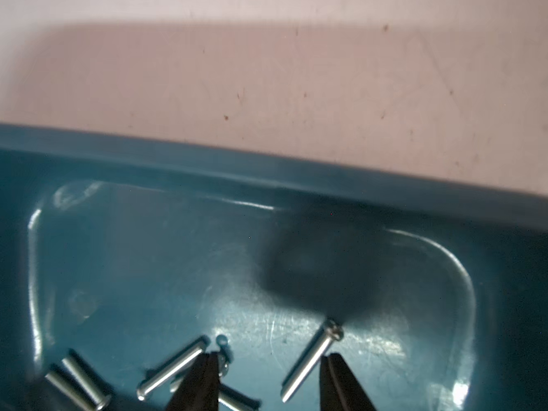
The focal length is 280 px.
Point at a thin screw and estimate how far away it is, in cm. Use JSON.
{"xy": [330, 333], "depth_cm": 12.3}
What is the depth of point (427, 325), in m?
0.115
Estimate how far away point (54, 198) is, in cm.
14.0
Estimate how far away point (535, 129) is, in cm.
10.1
